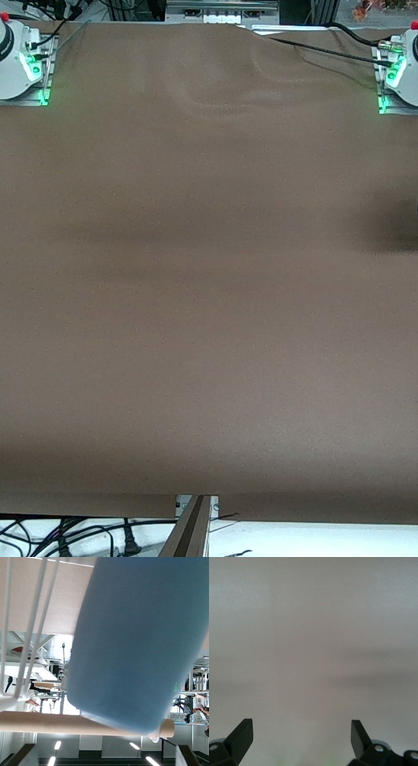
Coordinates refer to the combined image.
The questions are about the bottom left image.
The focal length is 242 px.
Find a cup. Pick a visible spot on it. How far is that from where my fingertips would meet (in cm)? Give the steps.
Where the fingertips would meet: at (108, 749), depth ~ 16.4 cm
Cup: at (148, 618), depth ~ 13.2 cm
Forward = object depth - fingertip depth = 13.2 - 16.4 = -3.2 cm
Right of the fingertips ~ 2.4 cm
Down from the fingertips ~ -8.4 cm
Distance = sqrt(forward**2 + right**2 + down**2) = sqrt((-3.2)**2 + 2.4**2 + (-8.4)**2) = 9.3 cm
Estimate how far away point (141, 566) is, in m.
0.13
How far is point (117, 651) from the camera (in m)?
0.13
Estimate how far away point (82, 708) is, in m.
0.14
